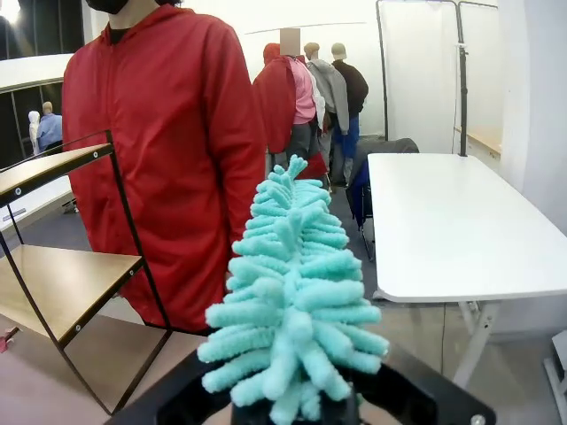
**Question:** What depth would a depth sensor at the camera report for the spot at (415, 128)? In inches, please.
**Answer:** Close to 133.5 in.

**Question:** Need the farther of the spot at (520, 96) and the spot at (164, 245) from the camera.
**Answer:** The farther one is the spot at (520, 96).

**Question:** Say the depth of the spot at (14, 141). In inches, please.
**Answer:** That's 162.7 in.

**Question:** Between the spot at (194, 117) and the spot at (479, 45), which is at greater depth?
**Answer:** It would be the spot at (479, 45).

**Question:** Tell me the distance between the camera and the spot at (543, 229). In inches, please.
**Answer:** Looks like 27.7 in.

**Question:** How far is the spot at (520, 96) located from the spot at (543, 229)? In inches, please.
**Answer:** approx 26.8 in

